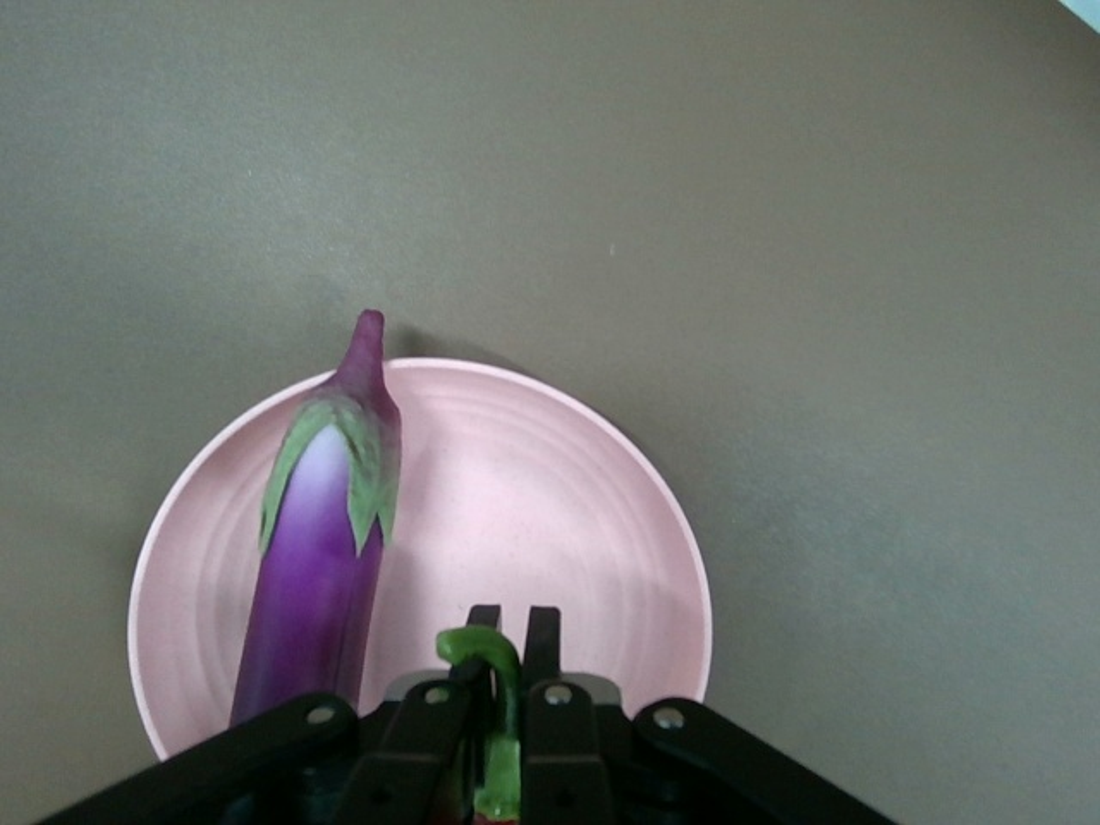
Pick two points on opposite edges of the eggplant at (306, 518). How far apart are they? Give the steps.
Physical size: about 3.8 cm
Endpoints: (260, 512), (391, 531)
Size in pixels = sqrt((391 - 260)^2 + (531 - 512)^2) = 132 px
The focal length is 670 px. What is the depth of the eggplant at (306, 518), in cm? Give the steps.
Depth = focal length * physical size / size in pixels = 670 * 3.8 / 132 = 19.3 cm
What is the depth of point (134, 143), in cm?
22.7
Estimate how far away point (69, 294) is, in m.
0.231
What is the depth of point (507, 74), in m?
0.235
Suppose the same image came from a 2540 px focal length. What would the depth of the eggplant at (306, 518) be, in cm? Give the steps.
Depth = focal length * physical size / size in pixels = 2540 * 3.8 / 132 = 73.1 cm
